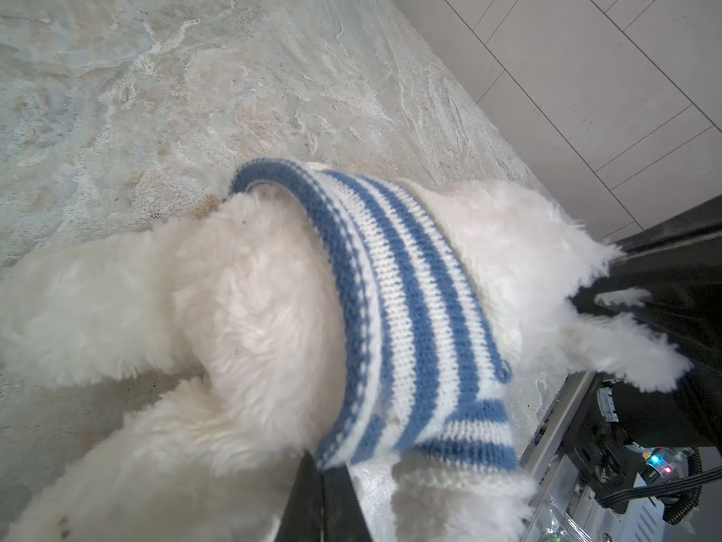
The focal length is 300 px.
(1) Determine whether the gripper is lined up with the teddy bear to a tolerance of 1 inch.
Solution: No
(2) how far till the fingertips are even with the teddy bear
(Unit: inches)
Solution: 0.3
